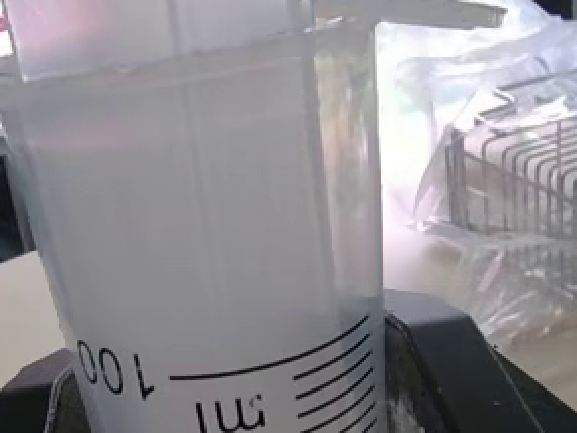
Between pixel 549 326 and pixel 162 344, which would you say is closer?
pixel 162 344

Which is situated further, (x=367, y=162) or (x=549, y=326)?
(x=549, y=326)

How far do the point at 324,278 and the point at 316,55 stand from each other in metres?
0.019

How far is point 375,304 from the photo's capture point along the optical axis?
80 millimetres

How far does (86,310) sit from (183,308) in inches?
0.41

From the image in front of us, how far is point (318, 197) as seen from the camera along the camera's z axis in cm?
7.2

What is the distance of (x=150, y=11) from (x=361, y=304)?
0.033 metres

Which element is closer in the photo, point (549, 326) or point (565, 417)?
point (565, 417)

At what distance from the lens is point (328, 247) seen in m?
0.073

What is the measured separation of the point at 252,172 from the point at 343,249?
1.2cm

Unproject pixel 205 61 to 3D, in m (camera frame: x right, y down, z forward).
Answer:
(-0.007, -0.012, 0.066)

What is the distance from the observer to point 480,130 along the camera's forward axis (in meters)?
0.495

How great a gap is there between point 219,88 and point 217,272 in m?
0.015

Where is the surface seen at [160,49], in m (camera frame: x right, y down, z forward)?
(-0.011, -0.014, 0.067)

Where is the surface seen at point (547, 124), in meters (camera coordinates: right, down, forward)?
(0.139, -0.049, 0.476)

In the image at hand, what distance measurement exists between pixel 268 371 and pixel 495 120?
44.7cm

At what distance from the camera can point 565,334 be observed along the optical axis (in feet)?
1.305

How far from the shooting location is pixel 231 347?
70 mm

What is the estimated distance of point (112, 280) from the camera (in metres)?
0.070

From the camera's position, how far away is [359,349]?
7.7cm

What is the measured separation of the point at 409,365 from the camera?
0.255ft
